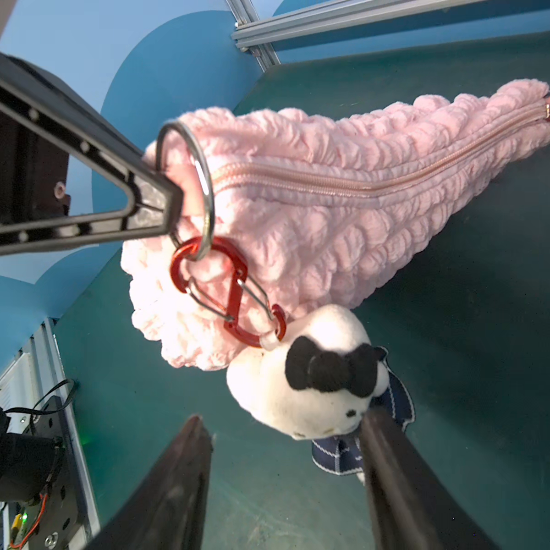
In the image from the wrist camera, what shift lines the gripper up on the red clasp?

left: 2.1 cm / up: 4.0 cm

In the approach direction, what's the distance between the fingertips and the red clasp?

around 4.8 cm

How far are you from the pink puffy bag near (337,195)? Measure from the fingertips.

around 10.0 cm

